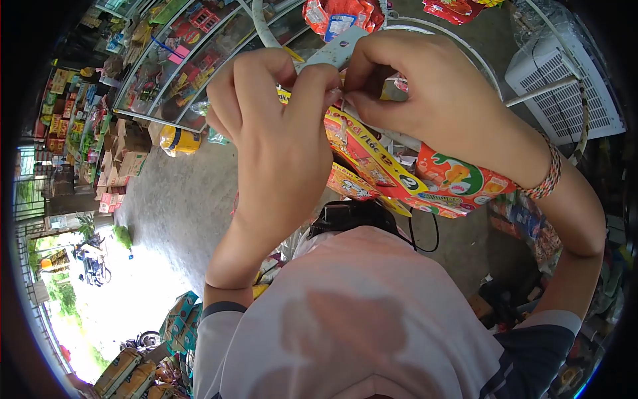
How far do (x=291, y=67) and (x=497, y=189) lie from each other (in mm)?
185

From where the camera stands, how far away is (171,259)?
6.010 feet

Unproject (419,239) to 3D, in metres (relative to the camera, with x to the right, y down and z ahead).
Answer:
(0.633, 0.247, 1.299)

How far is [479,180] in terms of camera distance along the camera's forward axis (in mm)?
134

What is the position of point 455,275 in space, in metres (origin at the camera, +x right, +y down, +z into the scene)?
(1.000, 0.560, 1.314)

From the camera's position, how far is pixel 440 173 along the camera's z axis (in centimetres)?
14.8

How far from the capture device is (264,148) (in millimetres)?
109

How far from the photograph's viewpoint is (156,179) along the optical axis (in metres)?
1.73

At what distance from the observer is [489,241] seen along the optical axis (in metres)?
1.17

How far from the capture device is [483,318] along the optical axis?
0.91 meters

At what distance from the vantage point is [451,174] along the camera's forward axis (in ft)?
0.47

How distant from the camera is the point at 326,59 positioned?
0.14 meters

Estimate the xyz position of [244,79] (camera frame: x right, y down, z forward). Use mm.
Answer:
(-43, -63, 83)

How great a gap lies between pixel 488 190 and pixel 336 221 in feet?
0.94
